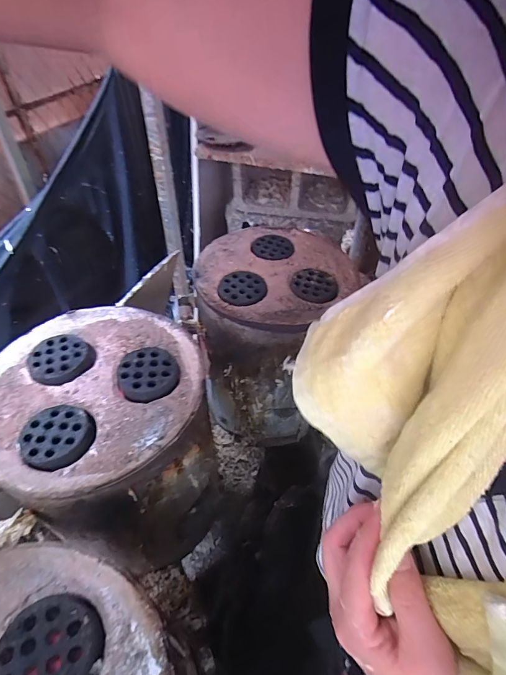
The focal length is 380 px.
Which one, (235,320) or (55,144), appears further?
(55,144)

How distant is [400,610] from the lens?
21.5 centimetres

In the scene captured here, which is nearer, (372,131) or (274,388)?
(372,131)

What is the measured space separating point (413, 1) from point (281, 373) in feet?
2.408

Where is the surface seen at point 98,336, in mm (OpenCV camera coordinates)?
(-296, 0, 742)

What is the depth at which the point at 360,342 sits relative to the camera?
18.7 cm

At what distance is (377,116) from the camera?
182mm

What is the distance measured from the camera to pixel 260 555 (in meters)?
0.879

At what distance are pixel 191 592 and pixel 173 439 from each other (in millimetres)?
490

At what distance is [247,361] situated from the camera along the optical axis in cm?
84.1

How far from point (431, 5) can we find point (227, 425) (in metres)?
1.002

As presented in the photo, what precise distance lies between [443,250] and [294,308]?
2.062 ft

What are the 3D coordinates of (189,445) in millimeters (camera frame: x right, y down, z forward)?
(-105, 180, 634)

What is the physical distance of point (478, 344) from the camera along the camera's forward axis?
155mm

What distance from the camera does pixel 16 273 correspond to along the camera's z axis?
1.237m

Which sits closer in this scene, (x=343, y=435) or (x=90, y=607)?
(x=343, y=435)

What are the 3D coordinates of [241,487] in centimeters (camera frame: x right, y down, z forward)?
(-3.0, 39.6, 99.8)

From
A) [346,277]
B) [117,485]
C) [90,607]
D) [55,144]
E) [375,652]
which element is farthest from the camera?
[55,144]

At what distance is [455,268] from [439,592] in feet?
0.616

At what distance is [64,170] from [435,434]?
4.720ft

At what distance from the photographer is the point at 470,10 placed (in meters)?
0.144

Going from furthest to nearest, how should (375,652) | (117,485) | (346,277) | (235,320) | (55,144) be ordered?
(55,144)
(346,277)
(235,320)
(117,485)
(375,652)

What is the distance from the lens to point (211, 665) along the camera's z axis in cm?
59.2
